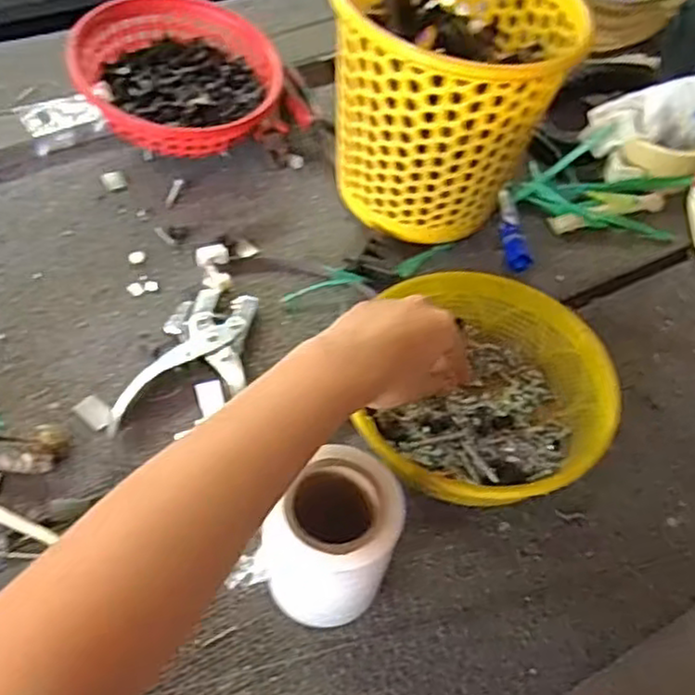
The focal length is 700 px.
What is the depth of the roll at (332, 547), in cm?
42.3
